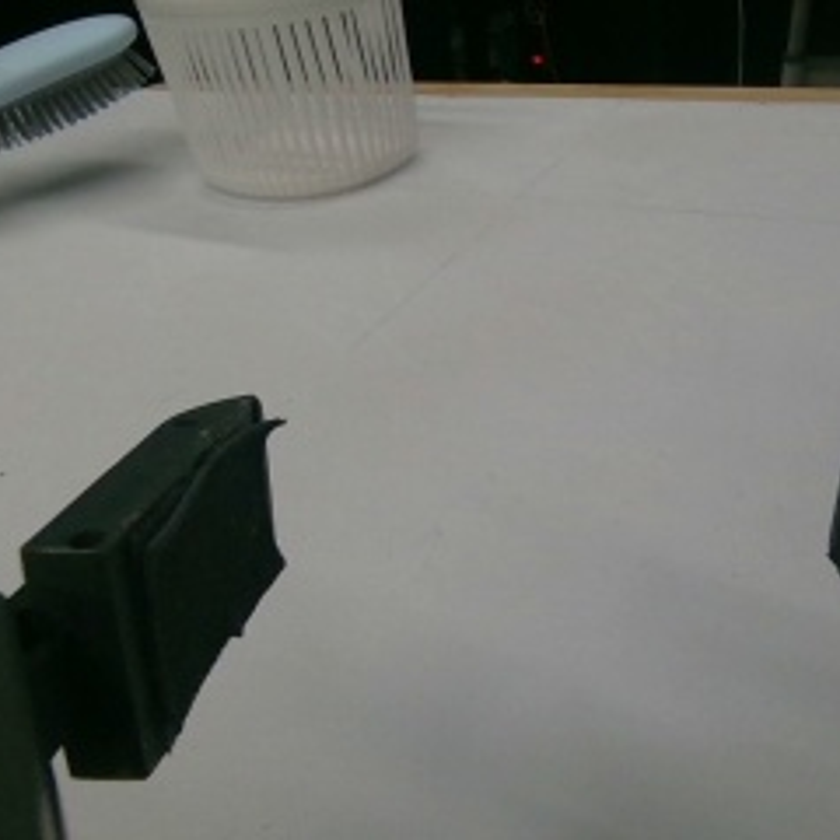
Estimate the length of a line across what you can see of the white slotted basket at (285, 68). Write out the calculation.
Actual size: about 11.5 cm
Edges: (173, 98), (411, 98)
Size in pixels = 411 - 173 = 238 px
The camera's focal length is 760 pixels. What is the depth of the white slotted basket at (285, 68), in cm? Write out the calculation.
Depth = focal length * actual size / size in pixels = 760 * 11.5 / 238 = 36.7 cm
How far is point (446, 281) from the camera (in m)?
0.29
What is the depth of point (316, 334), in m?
0.27
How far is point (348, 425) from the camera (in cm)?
22.9
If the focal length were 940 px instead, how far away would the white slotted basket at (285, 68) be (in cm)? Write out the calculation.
Depth = focal length * actual size / size in pixels = 940 * 11.5 / 238 = 45.4 cm
